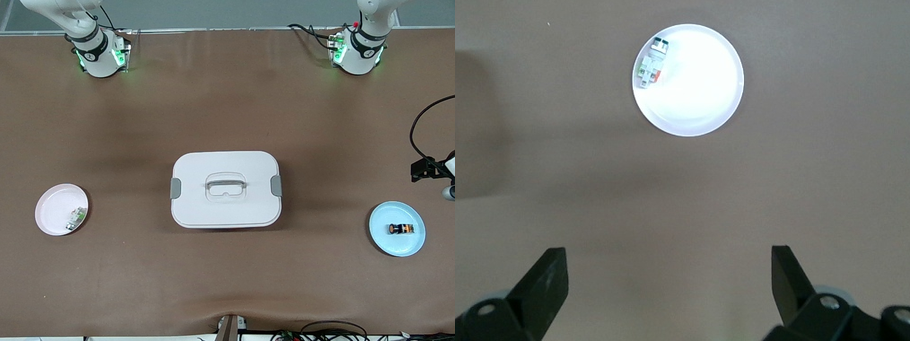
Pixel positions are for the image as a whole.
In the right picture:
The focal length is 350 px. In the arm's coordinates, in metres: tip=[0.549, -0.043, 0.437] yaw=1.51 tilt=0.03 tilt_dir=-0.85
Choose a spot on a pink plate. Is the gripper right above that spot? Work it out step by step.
Pink plate: at (705, 103)
Where the gripper would land: (688, 126)
Offset right in the image ≈ 0.028 m
Offset up in the image ≈ 0.039 m
Image right, in the arm's axes = (cos(yaw), sin(yaw)) = (cos(1.51), sin(1.51)) = (0.061, 0.998)
Image up, in the arm's axes = (-sin(yaw), cos(yaw)) = (-0.998, 0.061)
Move = offset right × image right + offset up × image up = 0.028 × (0.061, 0.998) + 0.039 × (-0.998, 0.061) = (-0.037, 0.030) m
Goal = tip + move = (0.549, -0.043) + (-0.037, 0.030) = (0.512, -0.013) m
Length of the move = √((-0.037)² + 0.030²) = 0.048 m
Lined up (within 0.02 m)? 0.048 ≥ 0.02, so no
